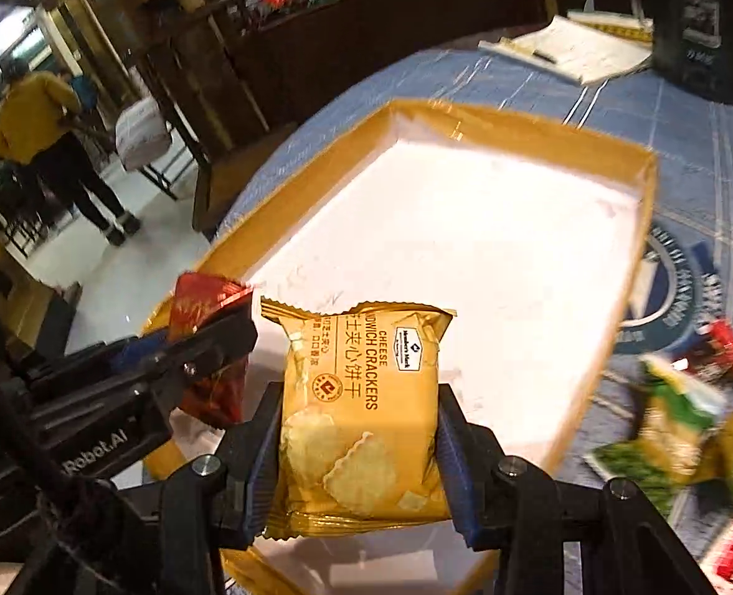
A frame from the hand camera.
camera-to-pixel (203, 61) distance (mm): 974
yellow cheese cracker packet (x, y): (361, 414)
